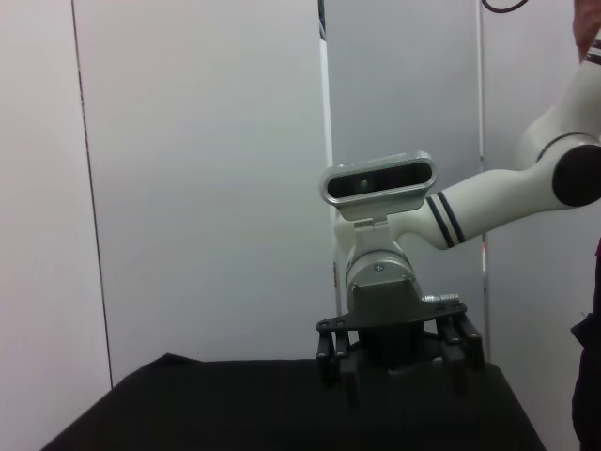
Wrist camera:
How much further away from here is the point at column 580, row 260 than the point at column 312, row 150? Subtracting the depth of the point at column 312, row 150 from that of the point at column 580, row 260 gives 16.8in.
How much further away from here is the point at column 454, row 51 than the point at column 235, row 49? Subtracting the depth of the point at column 235, row 49 from that of the point at column 454, row 51 gives 21.8in.
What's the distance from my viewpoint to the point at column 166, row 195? From where the picture was taken, the point at column 166, row 195 is about 37.2in away.
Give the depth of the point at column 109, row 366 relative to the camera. Relative to the camera, the point at column 109, row 366 sits at a depth of 38.2in.
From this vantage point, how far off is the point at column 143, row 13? The scene depth at the point at column 143, row 13 is 36.5in.
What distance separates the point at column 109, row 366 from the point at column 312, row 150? Between the point at column 109, row 366 and the point at column 312, row 150, the distance is 19.5in.
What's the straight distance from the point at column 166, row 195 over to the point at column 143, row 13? From the point at column 166, row 195 to the point at column 143, row 13 it is 11.6in.
